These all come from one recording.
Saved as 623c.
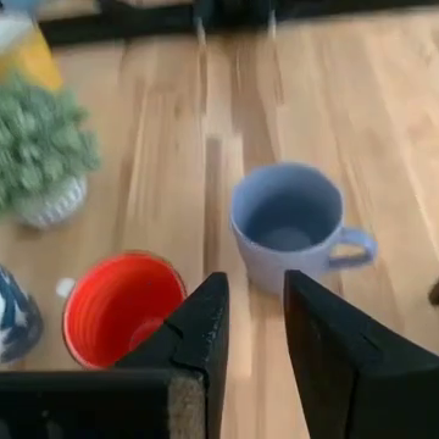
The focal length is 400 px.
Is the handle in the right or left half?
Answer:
right
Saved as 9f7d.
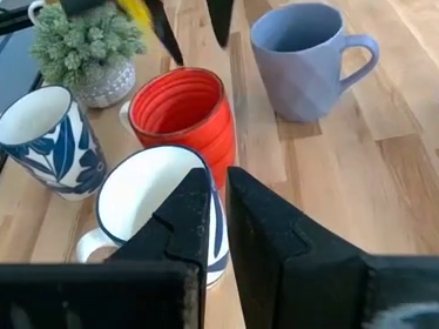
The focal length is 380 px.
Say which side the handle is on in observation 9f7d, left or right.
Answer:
left
